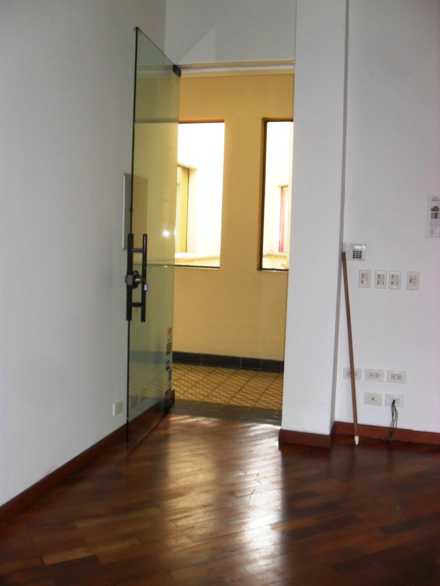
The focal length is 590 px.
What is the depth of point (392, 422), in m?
3.82
